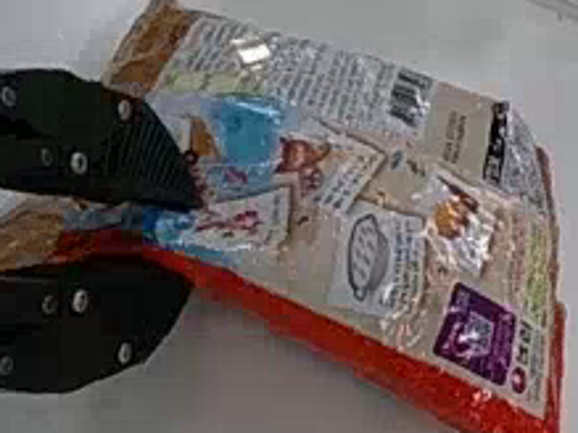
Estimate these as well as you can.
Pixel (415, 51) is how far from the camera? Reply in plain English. About 411mm from the camera.
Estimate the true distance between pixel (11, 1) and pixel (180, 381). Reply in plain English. Around 217mm.
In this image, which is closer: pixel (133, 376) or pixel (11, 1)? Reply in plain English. The closer one is pixel (133, 376).
